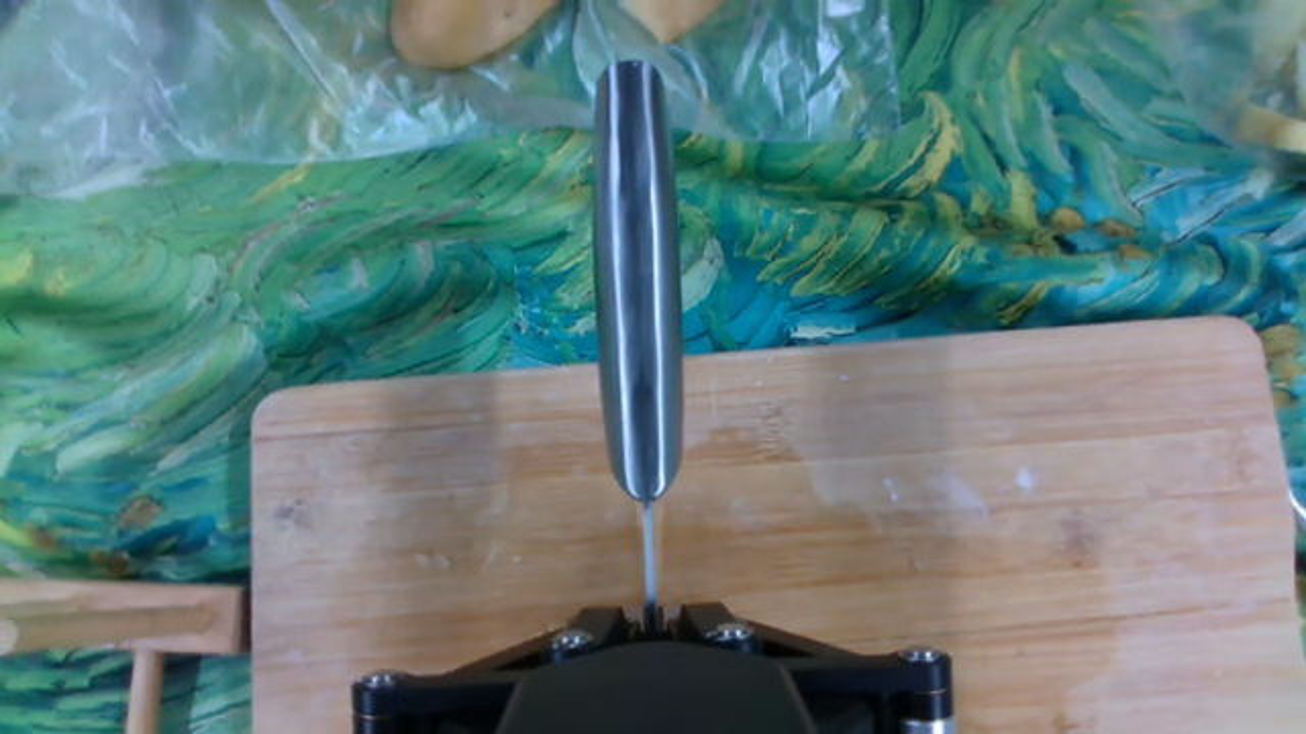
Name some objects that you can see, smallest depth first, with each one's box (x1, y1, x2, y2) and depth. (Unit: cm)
- wooden cutting board: [253, 320, 1306, 734], 29.1 cm
- wooden utensil: [0, 579, 249, 734], 32.0 cm
- clear plastic bag: [0, 0, 898, 192], 37.0 cm

